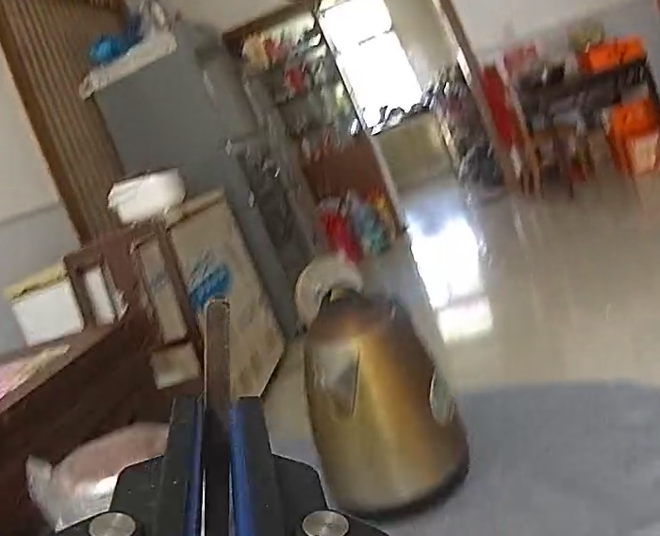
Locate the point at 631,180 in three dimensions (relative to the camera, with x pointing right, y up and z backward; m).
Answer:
(2.059, 0.559, -3.507)

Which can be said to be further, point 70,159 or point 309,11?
point 309,11

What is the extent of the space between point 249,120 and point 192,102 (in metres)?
0.596

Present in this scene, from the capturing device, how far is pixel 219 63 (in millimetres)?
3136

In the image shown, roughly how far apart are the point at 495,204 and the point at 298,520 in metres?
4.320

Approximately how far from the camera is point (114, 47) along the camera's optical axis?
107.63 inches

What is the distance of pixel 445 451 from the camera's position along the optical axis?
54.2cm

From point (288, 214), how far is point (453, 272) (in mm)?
1036

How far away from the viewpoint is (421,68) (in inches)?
176.95

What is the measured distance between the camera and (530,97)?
377.0cm

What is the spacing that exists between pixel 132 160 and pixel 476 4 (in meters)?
2.842

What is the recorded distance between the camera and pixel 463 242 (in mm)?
3602

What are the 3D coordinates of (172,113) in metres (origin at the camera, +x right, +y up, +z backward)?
(-0.792, 0.796, -2.826)

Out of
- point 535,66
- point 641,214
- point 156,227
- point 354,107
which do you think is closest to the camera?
point 156,227

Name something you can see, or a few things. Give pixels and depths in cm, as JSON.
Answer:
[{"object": "chopstick", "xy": [217, 350], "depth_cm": 12.9}]

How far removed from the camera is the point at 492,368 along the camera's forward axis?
2.011m

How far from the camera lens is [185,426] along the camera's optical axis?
0.105 m
